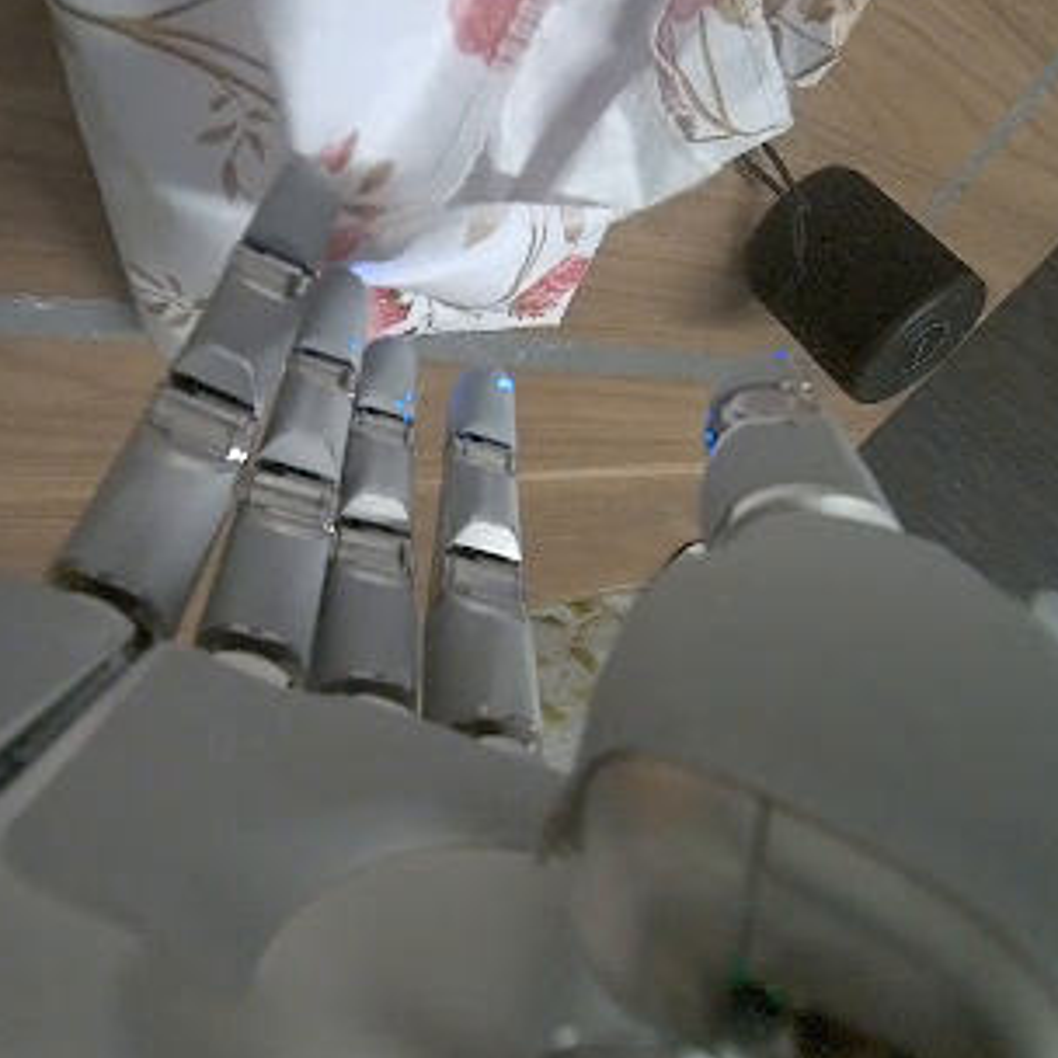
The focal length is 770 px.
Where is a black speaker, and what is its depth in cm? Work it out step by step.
Pixel: (871, 283)
Edge pixels: (772, 207), (942, 362)
Apparent size = √((942 - 772)² + (362 - 207)²) = 230 px
Physical size ≈ 12.0 cm
Distance from the camera = focal length × physical size / apparent size = 770 × 12.0 / 230 = 40.2 cm
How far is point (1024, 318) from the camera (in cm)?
157.5
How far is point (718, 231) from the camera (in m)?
0.427
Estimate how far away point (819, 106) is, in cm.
39.2
